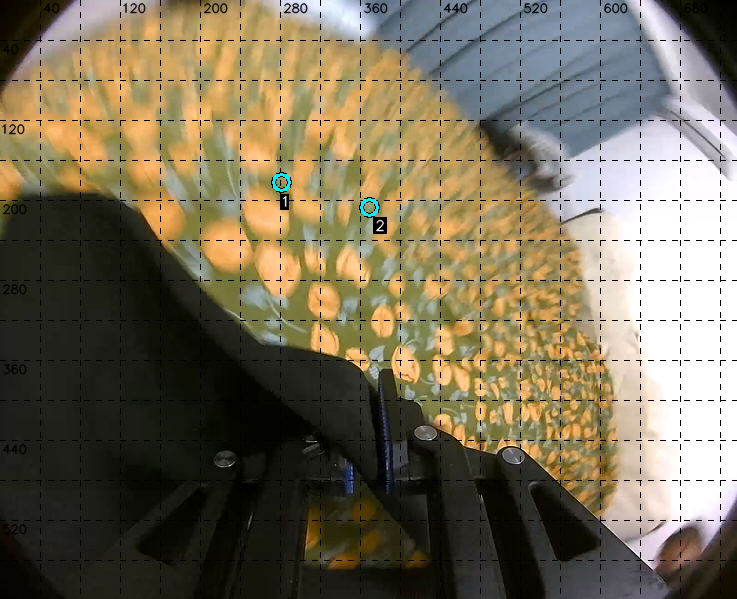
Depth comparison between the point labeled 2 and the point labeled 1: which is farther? the point labeled 2
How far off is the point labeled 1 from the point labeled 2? 5.5 inches
